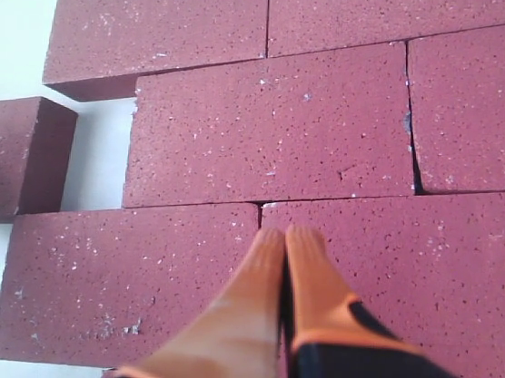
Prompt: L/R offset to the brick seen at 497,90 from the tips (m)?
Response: From here, 0.144 metres right.

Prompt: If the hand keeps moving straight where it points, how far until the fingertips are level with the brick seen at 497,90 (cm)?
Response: 19.7 centimetres more.

